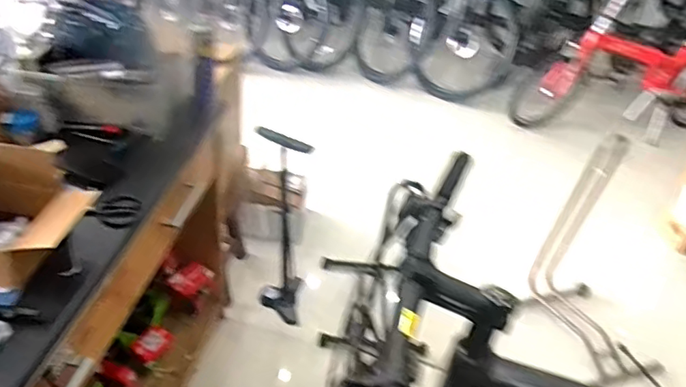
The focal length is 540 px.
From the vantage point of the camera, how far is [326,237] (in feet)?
8.36

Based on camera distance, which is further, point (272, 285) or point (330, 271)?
point (330, 271)

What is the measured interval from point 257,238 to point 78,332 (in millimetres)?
1377

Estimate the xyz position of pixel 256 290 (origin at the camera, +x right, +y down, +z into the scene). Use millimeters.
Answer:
(-375, 412, 2265)

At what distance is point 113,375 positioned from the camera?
5.015ft

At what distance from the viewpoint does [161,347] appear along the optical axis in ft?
5.36

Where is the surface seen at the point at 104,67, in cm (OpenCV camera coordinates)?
(-53.4, -27.9, 117.4)

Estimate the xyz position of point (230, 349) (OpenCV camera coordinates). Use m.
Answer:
(-0.441, 0.598, 2.029)

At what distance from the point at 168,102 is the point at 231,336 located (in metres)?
1.15

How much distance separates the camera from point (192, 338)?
1685 mm

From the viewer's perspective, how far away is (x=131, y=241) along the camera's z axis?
1047 millimetres

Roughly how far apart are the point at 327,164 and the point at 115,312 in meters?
1.60

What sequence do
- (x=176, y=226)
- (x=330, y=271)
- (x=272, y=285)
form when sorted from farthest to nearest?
(x=330, y=271)
(x=272, y=285)
(x=176, y=226)

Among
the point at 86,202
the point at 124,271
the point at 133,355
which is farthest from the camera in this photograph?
the point at 133,355

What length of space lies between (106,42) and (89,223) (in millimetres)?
548

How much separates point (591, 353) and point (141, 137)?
1.71m

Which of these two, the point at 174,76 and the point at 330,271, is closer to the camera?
the point at 174,76

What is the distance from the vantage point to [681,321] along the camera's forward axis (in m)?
2.38

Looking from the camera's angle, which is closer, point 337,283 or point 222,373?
point 222,373

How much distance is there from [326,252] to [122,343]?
1.14 metres

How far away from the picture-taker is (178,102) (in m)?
1.30

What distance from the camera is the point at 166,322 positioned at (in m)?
1.72

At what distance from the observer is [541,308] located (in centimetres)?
213.3
